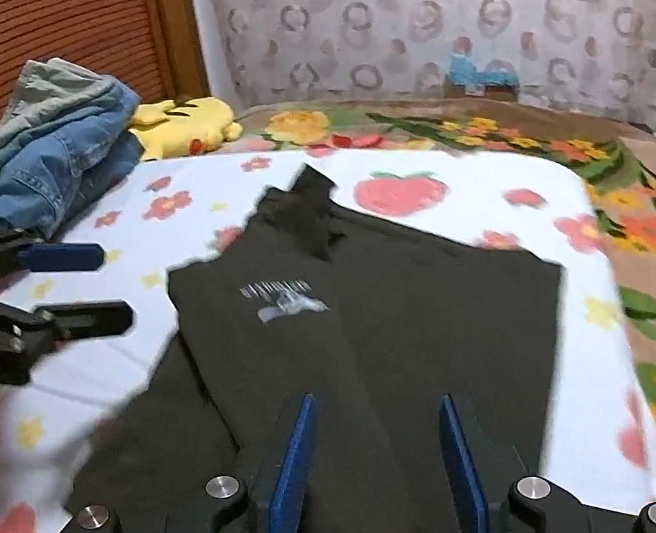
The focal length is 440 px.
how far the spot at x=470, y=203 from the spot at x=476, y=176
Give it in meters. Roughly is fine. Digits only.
0.05
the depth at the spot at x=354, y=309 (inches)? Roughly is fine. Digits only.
10
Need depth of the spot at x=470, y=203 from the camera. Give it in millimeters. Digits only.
334
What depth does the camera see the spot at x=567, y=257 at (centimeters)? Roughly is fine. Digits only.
26
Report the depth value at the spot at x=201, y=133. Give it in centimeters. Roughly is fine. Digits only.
117
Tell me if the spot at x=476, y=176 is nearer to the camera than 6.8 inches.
nope
